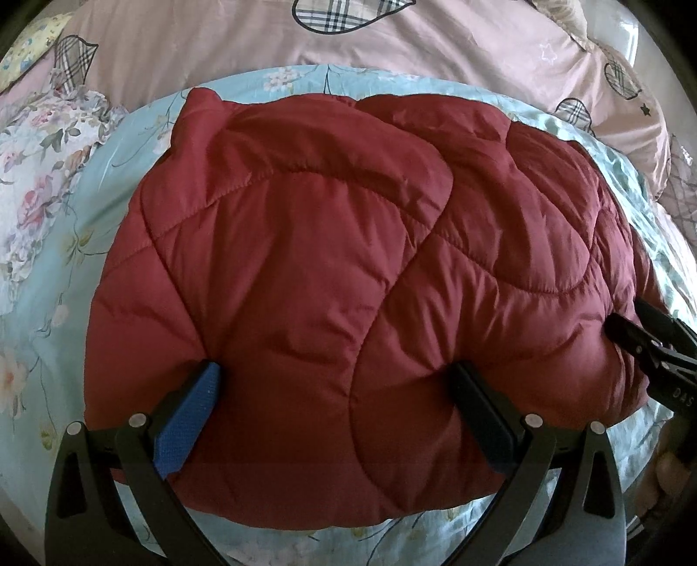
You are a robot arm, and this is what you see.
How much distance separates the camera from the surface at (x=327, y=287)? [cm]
9.7 cm
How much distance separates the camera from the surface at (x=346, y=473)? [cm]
8.0 cm
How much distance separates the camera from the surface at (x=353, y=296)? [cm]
9.7 cm
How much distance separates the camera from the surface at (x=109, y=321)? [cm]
9.2 cm
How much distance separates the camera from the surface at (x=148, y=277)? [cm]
10.0 cm
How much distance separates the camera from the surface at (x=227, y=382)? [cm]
9.6 cm
